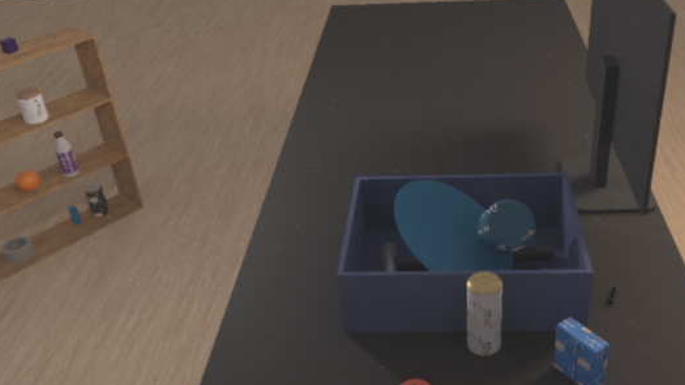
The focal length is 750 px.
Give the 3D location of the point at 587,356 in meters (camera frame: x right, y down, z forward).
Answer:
(0.354, 0.237, 1.058)

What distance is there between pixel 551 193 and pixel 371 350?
47.1 cm

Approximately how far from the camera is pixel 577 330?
1078 millimetres

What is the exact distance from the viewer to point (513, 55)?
2.181 meters

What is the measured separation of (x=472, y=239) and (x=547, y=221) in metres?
0.188

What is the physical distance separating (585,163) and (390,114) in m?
0.531

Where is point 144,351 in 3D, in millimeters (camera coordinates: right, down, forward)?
(-611, 494, 2401)

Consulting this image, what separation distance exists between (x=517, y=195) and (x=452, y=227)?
0.165 metres

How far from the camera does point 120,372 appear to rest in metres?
2.334

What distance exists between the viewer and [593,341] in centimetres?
105.7

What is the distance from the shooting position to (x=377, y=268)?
4.550 ft

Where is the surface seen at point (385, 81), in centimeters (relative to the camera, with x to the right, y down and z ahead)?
(12.2, -31.0, 210.0)

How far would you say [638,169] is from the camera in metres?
1.266

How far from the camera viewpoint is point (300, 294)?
1.351 metres

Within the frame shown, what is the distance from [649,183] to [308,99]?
3.431 ft

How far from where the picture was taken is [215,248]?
111.55 inches

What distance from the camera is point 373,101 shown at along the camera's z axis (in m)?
1.999

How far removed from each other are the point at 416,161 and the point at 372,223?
28.4 cm
